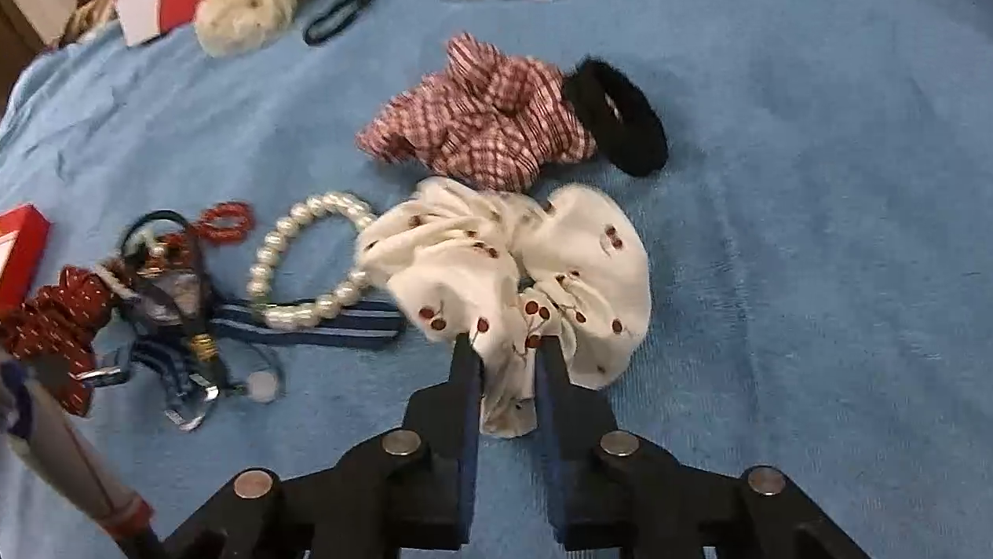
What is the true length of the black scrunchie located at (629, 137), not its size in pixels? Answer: approx. 52 mm
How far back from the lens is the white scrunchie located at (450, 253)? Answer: approx. 129 mm
